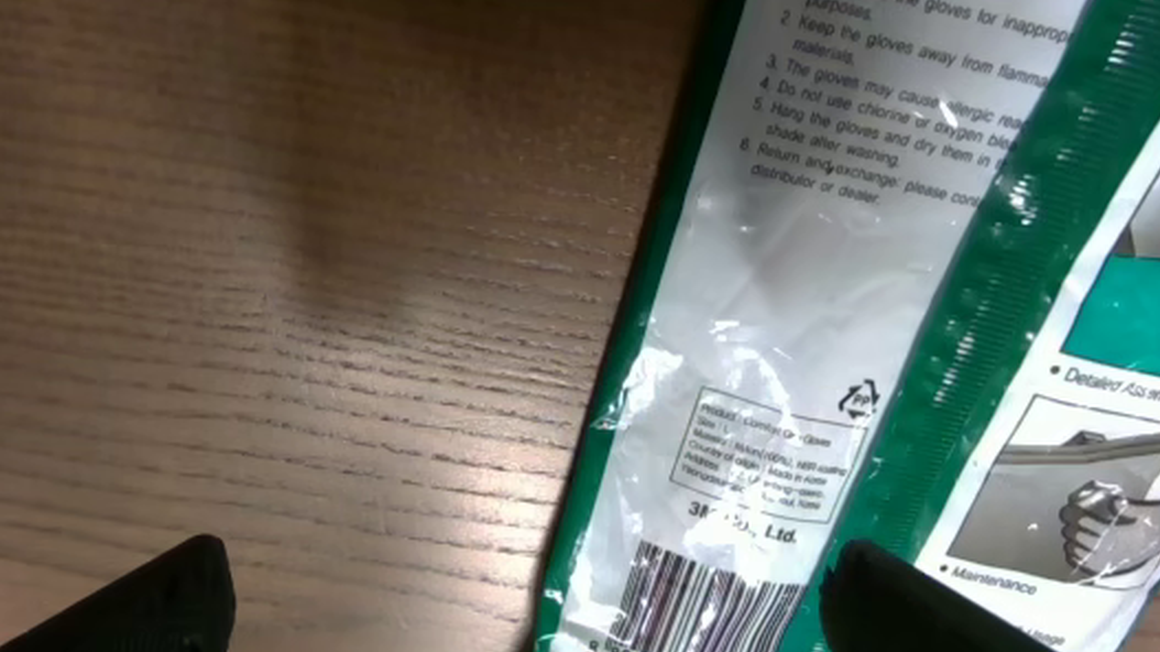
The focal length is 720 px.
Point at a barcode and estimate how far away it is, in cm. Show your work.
Position in the image: (703, 622)
Edge pixels: (624, 596), (779, 639)
Span in the image = √((779 - 624)² + (639 - 596)²) = 161 px
Real span ≈ 3.4 cm
Distance = focal length × real span / span in the image = 720 × 3.4 / 161 = 15.2 cm
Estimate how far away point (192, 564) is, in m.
0.089
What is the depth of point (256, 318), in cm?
13.9
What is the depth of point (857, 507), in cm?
14.2
